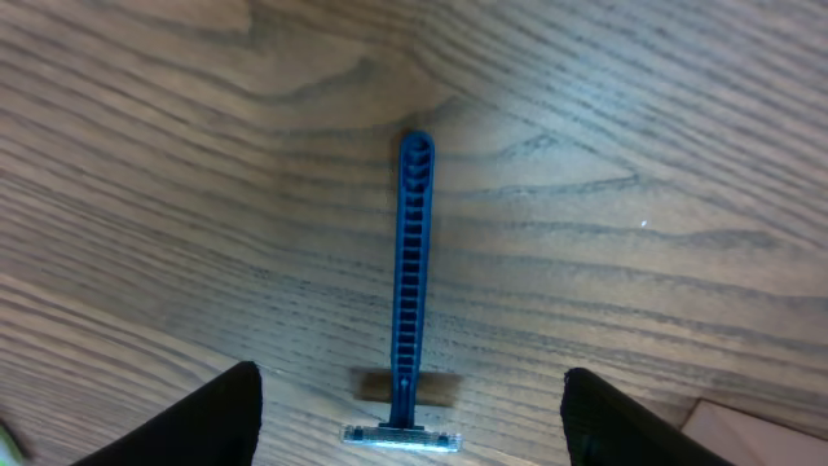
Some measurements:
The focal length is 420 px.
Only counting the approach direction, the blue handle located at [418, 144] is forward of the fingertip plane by 63 millimetres.
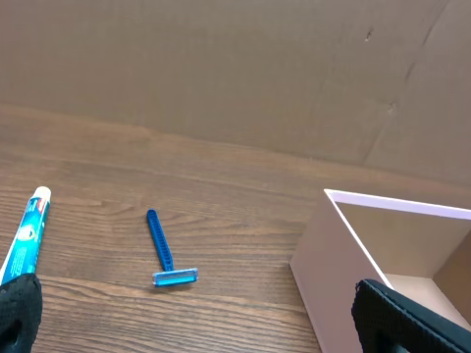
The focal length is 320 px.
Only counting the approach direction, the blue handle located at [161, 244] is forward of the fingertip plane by 204 millimetres.
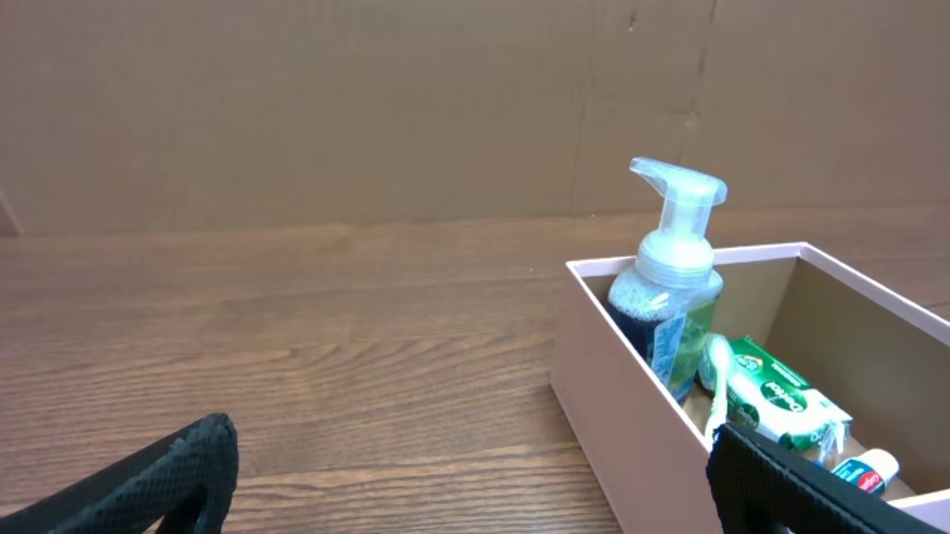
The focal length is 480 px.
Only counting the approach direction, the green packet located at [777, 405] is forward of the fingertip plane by 167 millimetres.
